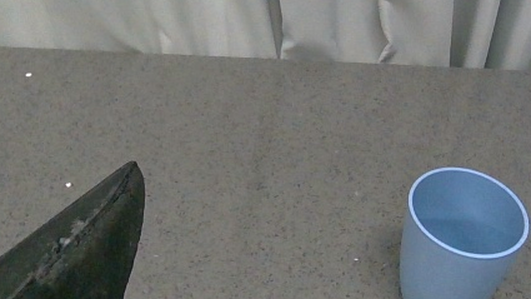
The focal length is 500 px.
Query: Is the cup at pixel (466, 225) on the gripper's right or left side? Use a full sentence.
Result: From the hand's current position, the cup at pixel (466, 225) is to the right.
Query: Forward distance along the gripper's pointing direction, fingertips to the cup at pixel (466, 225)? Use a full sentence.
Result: Moving straight along its axis, the tool tip reaches the level of the cup at pixel (466, 225) after 197 mm.
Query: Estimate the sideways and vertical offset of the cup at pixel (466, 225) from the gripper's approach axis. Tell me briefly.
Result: You'd move 114 mm to the right and 212 mm down.
